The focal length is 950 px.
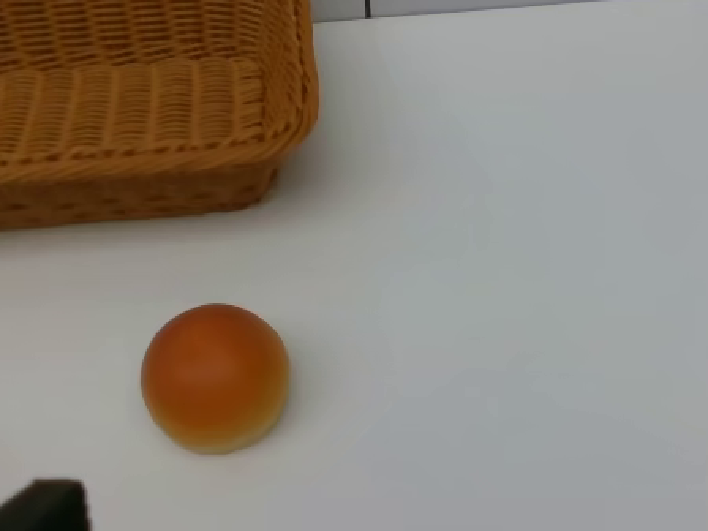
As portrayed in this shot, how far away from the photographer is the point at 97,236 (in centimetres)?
54.2

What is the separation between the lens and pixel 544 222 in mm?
531

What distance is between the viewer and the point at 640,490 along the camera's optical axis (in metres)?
0.412

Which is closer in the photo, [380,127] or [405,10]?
[380,127]

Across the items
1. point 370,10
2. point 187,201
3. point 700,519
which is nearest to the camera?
point 700,519

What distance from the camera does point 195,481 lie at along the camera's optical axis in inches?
16.88

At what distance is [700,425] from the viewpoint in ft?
1.419

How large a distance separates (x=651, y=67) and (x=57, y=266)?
0.394 metres

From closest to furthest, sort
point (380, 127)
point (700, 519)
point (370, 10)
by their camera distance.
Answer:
point (700, 519) < point (380, 127) < point (370, 10)

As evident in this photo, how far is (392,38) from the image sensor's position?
665 mm

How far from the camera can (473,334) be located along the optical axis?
47.8 cm

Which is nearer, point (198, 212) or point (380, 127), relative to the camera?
point (198, 212)

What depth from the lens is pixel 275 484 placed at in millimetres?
425

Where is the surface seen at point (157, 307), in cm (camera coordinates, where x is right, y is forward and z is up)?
(-10.3, 50.3, -2.2)

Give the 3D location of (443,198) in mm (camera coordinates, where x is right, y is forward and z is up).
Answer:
(52, 550, 39)

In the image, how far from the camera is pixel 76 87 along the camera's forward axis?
61.6cm

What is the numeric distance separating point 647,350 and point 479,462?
0.107 metres

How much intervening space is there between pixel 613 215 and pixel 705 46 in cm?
18.5

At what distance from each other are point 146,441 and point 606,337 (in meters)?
0.228

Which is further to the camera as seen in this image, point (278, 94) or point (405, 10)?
point (405, 10)

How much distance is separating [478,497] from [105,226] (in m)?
0.266

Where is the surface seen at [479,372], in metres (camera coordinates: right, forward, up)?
(0.061, 0.461, -0.052)

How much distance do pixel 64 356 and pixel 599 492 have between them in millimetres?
267
